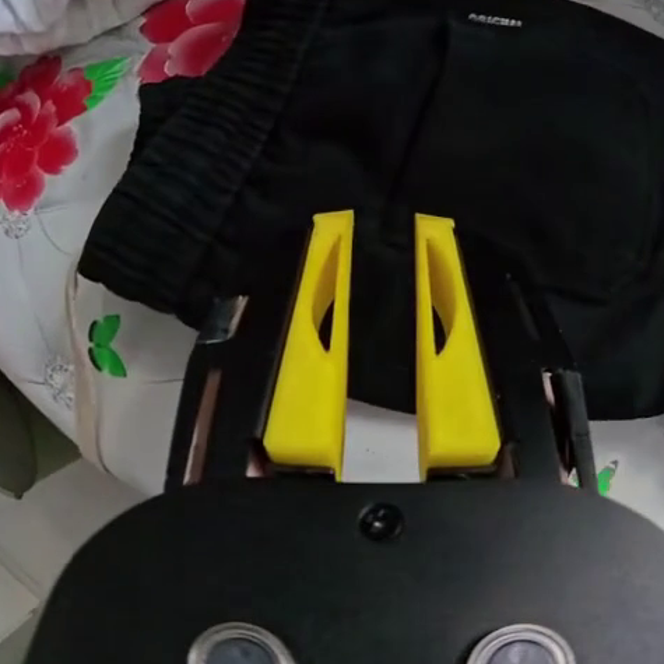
[request] Depth reading at pixel (104, 88) (cm)? Just the number.
[reply] 26.3
[request] In this picture, how far from the camera is pixel (62, 362) (cm)? Just the number.
[reply] 27.0
[request] Tell me how far into the scene pixel (425, 45) sits, measured from the camera. Answer in cm. Just the number.
[reply] 21.3
